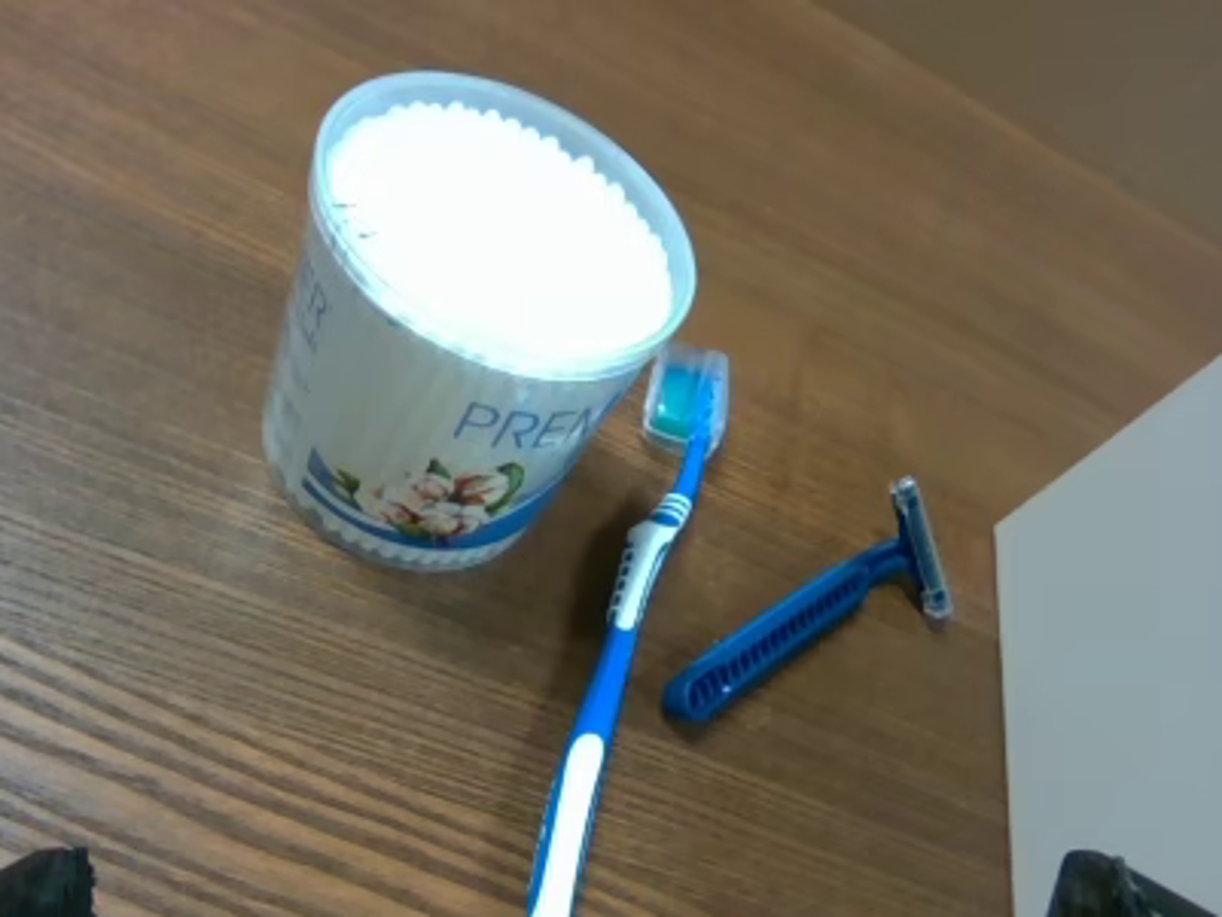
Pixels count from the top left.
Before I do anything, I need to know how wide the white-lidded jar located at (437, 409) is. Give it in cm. 7 cm
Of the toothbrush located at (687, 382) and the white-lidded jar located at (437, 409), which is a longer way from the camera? The toothbrush
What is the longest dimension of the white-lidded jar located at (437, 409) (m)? 0.11 m
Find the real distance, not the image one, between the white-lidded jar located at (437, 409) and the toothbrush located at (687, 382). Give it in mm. 127 mm
